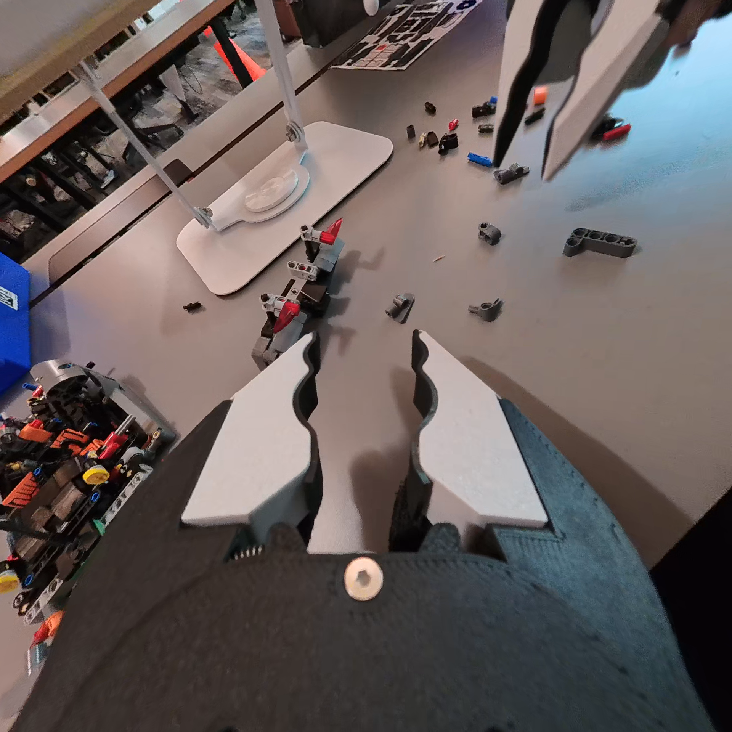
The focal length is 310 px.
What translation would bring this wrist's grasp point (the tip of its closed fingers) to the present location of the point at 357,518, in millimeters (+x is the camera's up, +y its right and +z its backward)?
(-93, -5, -4)

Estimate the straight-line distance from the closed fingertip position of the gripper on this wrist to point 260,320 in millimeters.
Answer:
131

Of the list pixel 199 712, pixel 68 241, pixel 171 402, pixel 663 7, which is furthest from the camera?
pixel 68 241

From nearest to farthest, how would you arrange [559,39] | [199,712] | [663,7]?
[199,712], [663,7], [559,39]

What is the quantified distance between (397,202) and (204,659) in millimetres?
283

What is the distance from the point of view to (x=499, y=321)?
0.586 ft

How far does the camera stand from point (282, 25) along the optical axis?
10.094ft

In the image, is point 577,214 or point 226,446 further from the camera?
point 577,214

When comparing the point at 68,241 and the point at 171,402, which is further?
the point at 68,241

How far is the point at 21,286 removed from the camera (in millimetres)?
433

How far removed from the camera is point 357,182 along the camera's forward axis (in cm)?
28.4

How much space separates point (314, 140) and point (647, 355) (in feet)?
1.243

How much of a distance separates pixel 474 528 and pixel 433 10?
0.623 m

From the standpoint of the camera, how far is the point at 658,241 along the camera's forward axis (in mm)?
168

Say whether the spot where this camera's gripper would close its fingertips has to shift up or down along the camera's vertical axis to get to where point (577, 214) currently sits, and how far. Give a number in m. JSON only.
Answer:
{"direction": "up", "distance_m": 0.080}

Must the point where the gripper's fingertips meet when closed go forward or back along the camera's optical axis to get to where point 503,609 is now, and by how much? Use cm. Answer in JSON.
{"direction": "back", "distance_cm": 10.6}

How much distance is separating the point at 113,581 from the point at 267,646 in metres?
0.031

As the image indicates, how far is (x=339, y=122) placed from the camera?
1.178 feet

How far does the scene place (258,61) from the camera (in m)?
3.158

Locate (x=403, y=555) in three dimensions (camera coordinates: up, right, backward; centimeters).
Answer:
(-3.2, 0.6, -5.2)

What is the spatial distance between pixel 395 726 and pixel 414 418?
135 millimetres

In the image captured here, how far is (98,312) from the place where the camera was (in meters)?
0.344

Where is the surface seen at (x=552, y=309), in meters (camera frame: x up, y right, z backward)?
(0.031, 0.104, -0.171)

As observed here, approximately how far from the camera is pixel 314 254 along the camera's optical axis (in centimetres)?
22.7

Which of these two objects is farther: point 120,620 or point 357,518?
point 357,518

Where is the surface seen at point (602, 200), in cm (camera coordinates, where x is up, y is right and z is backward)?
(10.3, 14.8, -19.2)

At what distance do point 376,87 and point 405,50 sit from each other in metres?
0.077
